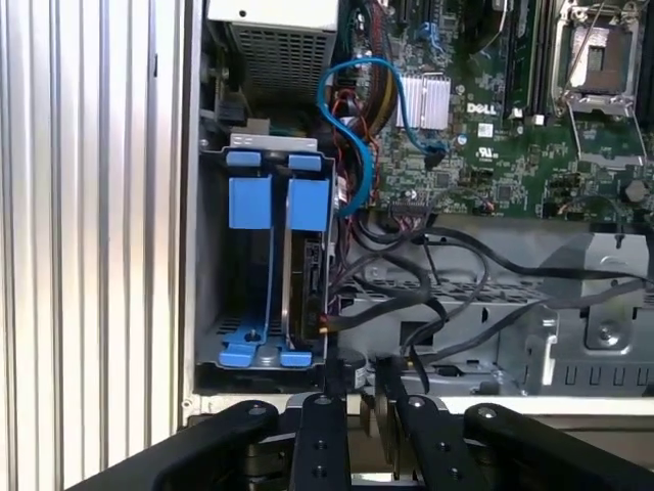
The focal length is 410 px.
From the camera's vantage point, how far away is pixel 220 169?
0.756 ft

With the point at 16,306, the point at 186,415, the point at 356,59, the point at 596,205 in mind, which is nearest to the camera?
the point at 186,415

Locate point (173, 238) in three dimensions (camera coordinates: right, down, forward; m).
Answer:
(-0.135, -0.011, 0.355)

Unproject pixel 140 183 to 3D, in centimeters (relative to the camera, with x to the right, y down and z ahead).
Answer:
(-16.1, -5.8, 34.8)

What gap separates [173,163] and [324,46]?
195 mm

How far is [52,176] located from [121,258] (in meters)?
0.088

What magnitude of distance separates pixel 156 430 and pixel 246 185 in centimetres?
27.4

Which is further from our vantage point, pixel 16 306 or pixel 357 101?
pixel 16 306

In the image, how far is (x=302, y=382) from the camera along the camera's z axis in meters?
0.216

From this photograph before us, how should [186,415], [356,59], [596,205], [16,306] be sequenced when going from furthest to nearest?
[596,205], [16,306], [356,59], [186,415]

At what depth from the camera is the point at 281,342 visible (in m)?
0.242

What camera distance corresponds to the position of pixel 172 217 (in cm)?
35.4

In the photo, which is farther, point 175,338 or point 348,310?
point 175,338

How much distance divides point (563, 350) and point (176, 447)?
29.1 centimetres

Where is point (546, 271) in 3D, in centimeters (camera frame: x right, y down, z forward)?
(17.3, 1.6, 31.6)

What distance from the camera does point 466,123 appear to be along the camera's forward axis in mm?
351

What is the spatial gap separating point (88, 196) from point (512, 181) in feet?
1.219

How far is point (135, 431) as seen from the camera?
361 mm

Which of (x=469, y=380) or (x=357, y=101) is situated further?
(x=357, y=101)

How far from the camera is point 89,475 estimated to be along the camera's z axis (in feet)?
1.180

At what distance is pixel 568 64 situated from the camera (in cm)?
35.5

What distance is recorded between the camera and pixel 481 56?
1.135 ft

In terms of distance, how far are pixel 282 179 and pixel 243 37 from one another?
0.074 m
